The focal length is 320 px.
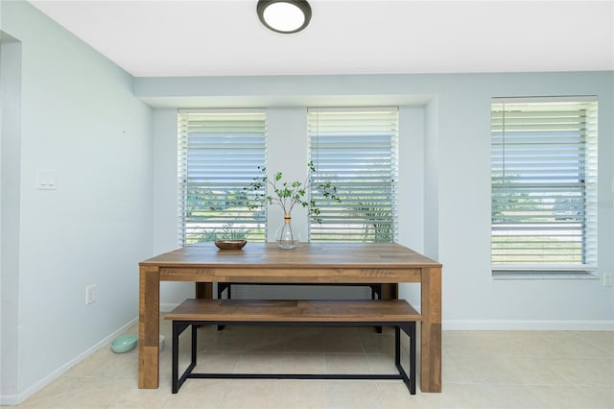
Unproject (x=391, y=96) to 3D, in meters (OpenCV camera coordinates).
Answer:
(0.77, -0.98, 2.89)

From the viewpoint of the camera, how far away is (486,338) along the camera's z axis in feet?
8.81

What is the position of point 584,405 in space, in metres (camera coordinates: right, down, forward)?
(1.55, 1.12, 1.78)

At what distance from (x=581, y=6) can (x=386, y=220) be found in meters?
2.07

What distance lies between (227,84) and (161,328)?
2.26 metres

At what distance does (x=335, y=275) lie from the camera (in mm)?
1865

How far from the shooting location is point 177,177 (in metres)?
3.28

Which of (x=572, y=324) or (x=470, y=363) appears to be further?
(x=572, y=324)

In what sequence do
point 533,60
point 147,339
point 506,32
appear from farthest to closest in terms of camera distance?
point 533,60, point 506,32, point 147,339

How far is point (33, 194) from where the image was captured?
1.88 m

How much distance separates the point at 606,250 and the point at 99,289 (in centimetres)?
432

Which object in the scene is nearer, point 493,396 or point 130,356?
point 493,396

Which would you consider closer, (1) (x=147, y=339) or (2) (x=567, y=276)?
(1) (x=147, y=339)

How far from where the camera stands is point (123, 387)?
1929 millimetres

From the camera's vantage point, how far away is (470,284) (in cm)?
290

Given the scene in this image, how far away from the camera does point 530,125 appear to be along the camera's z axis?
117 inches

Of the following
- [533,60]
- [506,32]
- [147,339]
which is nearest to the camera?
[147,339]

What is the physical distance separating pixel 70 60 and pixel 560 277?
4.27m

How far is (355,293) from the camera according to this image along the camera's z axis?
3.18m

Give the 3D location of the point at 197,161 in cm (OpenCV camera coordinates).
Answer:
(-114, -44, 330)

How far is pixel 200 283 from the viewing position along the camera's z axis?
2.55 meters

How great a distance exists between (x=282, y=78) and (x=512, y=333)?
9.97ft

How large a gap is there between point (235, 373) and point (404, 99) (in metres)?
2.65
